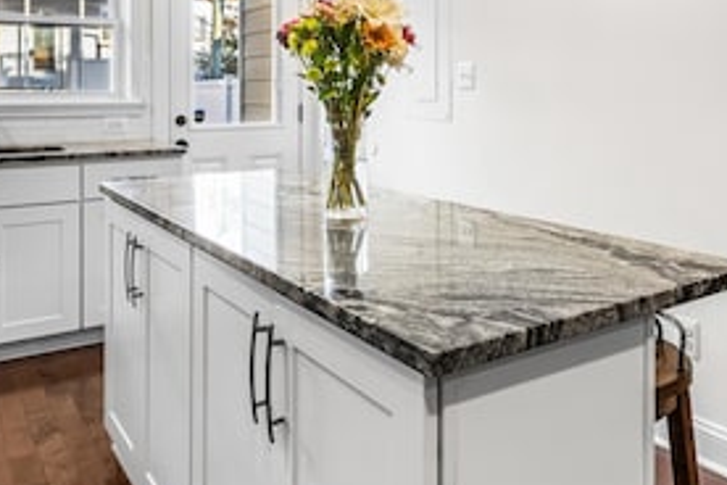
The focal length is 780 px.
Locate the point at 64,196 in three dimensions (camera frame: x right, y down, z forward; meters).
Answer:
(-1.37, -0.24, 3.72)

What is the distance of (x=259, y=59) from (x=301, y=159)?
68 cm

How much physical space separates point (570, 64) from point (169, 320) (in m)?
1.77

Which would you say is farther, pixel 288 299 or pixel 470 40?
pixel 470 40

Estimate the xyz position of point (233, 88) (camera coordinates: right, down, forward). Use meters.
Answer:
(-0.78, -0.95, 4.69)

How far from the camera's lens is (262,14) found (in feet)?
15.4

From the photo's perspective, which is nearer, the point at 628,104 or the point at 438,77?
the point at 628,104

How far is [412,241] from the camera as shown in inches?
66.7

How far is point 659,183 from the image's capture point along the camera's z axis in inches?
102

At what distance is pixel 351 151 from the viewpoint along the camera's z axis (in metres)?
1.89

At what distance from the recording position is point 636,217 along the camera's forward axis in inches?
106

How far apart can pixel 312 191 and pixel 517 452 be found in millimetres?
1309

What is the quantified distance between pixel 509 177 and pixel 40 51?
8.60 feet

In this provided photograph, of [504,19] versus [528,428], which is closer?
[528,428]

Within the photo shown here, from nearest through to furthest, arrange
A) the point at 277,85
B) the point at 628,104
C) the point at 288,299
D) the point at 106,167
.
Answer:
the point at 288,299 < the point at 628,104 < the point at 106,167 < the point at 277,85

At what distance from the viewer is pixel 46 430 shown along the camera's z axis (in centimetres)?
305

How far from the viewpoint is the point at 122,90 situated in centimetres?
439

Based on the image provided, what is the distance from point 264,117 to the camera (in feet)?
15.8

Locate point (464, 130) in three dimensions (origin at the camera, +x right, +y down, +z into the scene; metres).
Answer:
(0.48, -0.53, 3.54)

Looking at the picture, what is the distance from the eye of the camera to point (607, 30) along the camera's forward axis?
107 inches

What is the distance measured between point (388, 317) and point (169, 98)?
358 cm

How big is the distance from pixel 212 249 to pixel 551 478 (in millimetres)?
810

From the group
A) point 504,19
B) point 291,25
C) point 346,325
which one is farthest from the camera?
point 504,19
